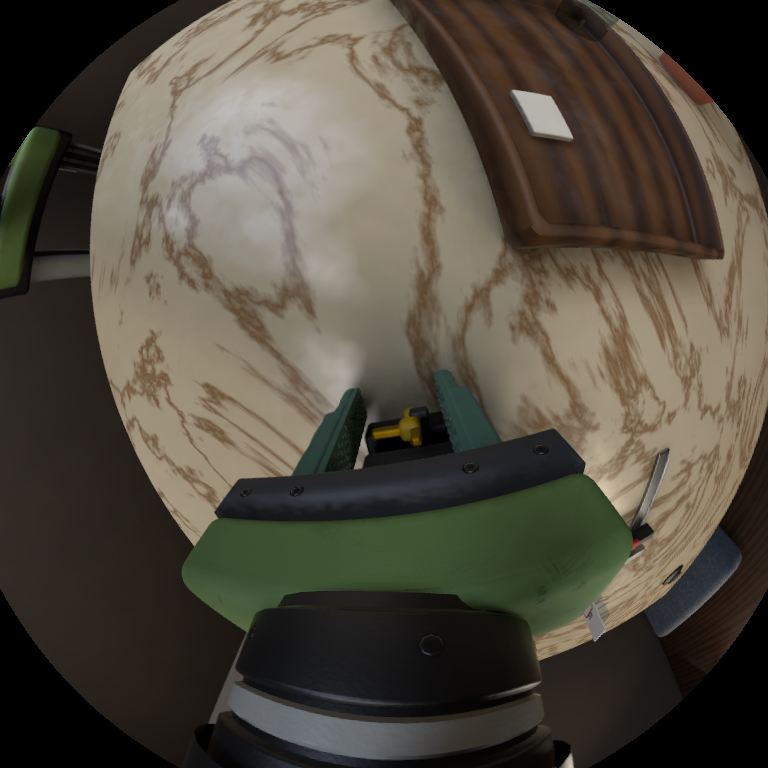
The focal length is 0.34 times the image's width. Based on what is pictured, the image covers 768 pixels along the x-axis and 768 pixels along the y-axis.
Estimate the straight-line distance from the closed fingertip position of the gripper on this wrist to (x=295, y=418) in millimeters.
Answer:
86

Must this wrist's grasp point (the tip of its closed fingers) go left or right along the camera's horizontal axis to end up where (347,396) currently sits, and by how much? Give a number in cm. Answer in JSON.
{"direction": "left", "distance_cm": 3.5}

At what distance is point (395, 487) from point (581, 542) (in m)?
0.05

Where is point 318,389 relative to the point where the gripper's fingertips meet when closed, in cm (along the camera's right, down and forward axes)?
(-6.0, -0.4, 0.7)

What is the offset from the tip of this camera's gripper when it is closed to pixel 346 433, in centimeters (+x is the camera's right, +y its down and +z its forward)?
(-3.1, 1.8, -5.2)

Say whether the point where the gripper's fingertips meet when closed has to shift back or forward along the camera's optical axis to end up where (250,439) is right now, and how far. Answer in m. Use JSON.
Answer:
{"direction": "forward", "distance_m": 0.027}

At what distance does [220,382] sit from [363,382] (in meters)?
0.13

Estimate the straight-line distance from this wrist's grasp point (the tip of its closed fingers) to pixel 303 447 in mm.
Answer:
94

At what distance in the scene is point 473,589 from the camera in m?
0.03

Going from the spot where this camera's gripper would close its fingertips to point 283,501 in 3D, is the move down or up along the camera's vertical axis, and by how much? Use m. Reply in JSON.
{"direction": "down", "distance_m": 0.027}

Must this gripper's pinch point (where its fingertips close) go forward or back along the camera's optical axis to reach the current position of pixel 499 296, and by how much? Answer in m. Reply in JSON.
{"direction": "back", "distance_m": 0.024}

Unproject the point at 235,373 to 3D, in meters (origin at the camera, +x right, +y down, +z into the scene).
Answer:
(-0.124, -0.009, 0.194)

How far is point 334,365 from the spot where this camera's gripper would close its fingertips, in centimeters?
5.1

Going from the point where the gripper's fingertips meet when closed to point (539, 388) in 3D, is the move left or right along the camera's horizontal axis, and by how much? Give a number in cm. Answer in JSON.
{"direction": "right", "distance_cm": 10.9}

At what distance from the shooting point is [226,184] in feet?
0.48

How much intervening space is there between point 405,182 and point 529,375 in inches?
6.52

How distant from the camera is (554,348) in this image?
16.8cm

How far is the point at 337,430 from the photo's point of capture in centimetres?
12.9

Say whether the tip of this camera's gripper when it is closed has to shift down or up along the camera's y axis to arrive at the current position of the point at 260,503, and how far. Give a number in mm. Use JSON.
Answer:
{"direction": "down", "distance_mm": 29}

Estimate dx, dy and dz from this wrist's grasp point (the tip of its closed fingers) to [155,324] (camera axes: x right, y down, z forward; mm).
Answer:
(-239, -67, 2)
